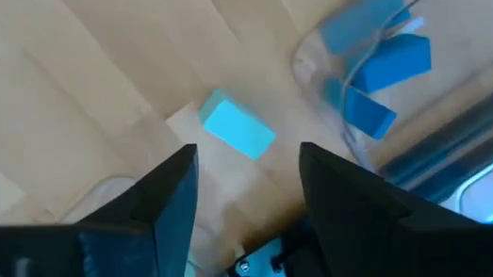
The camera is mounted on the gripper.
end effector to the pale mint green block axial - 13.5 cm
